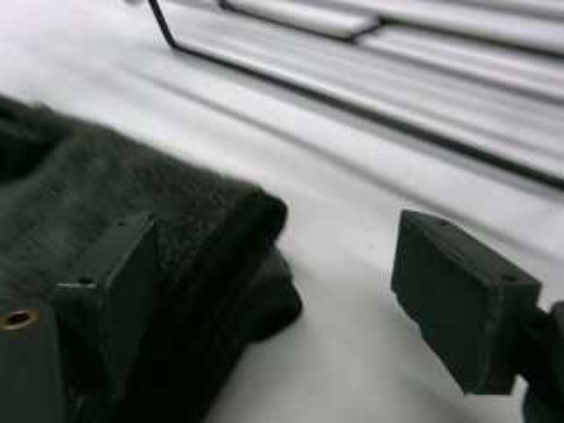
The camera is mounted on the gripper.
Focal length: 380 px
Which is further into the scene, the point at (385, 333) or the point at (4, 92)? Out of the point at (385, 333) and the point at (4, 92), the one further from the camera is the point at (4, 92).
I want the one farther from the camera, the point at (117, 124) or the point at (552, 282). Checking the point at (117, 124) against the point at (552, 282), the farther from the camera turns out to be the point at (117, 124).
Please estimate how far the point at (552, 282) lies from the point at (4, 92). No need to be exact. Going straight from the point at (552, 282) to the point at (4, 92) covers 281 mm.
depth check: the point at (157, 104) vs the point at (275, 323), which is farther Checking the point at (157, 104) against the point at (275, 323), the farther from the camera turns out to be the point at (157, 104).
